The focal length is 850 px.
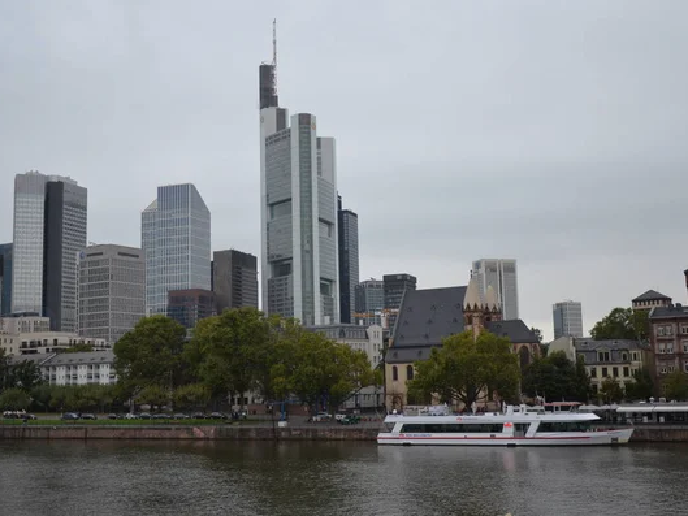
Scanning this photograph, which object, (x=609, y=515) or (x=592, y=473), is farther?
(x=592, y=473)

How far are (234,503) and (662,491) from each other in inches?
1158

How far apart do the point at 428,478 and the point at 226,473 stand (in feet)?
57.9

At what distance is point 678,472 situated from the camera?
6655 centimetres

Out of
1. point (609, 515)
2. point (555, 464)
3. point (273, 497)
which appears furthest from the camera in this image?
point (555, 464)

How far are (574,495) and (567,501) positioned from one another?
2130 mm

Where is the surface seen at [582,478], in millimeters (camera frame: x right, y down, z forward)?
(18505, 17181, 65570)

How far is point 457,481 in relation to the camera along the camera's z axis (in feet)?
217

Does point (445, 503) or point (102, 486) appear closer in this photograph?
point (445, 503)

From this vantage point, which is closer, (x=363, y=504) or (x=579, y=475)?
(x=363, y=504)

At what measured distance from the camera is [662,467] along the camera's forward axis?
230 feet

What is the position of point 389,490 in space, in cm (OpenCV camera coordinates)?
(337, 1721, 6253)

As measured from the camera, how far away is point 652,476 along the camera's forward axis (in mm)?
65267

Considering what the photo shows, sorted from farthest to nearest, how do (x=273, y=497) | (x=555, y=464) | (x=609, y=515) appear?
1. (x=555, y=464)
2. (x=273, y=497)
3. (x=609, y=515)

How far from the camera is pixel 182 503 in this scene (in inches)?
2297

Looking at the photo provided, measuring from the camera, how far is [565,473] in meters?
69.1

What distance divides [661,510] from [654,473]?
50.1 ft

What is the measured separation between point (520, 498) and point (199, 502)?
869 inches

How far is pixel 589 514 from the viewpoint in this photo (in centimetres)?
5132

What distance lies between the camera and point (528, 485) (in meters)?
63.1

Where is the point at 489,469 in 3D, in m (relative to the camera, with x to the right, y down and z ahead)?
(12.67, 18.43, 73.44)

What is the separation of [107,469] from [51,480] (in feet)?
23.4

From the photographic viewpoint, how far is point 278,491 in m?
62.1
